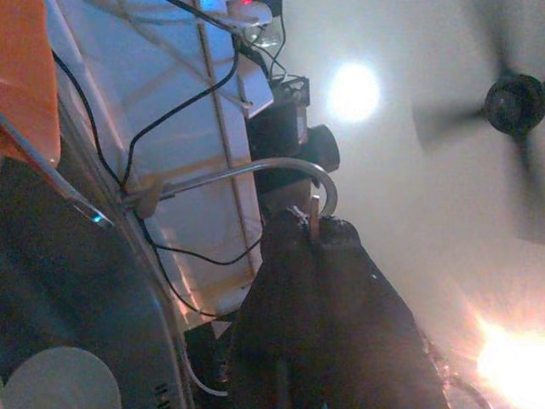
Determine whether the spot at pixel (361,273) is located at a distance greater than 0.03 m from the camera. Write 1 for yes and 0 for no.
1
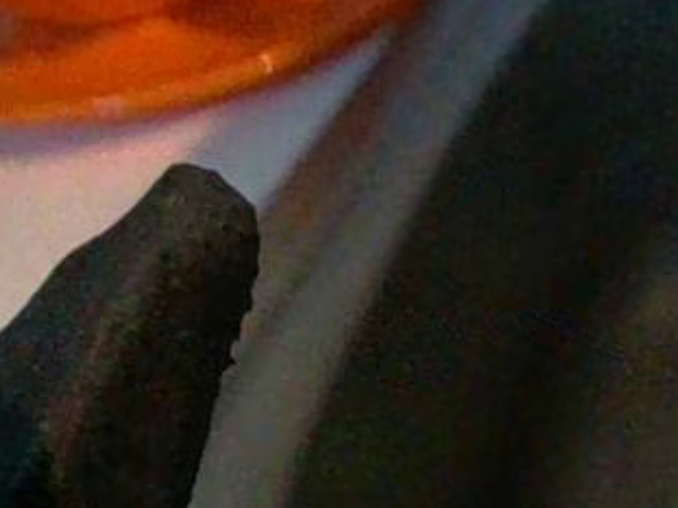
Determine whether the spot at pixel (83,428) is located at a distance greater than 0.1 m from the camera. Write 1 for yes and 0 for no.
0
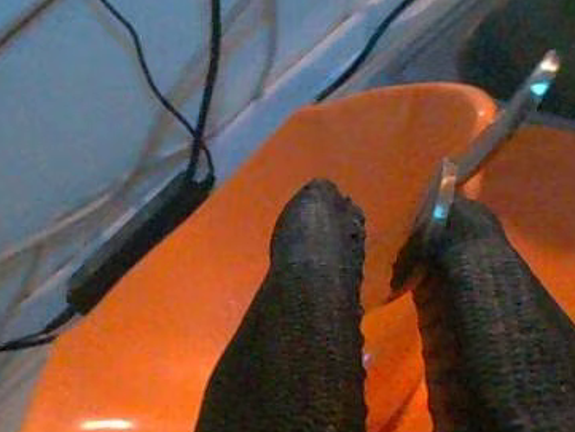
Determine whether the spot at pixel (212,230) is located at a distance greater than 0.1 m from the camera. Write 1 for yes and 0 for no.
1
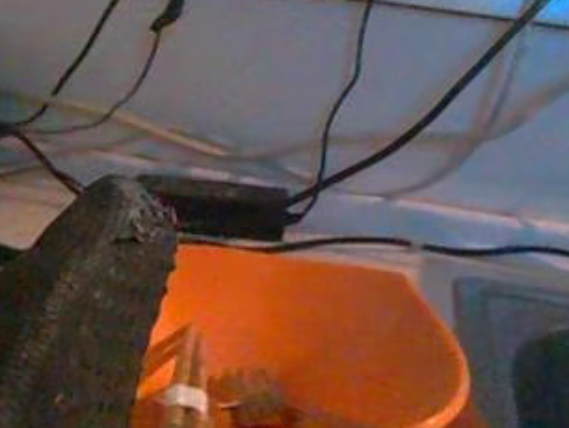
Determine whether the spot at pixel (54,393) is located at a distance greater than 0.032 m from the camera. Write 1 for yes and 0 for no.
1
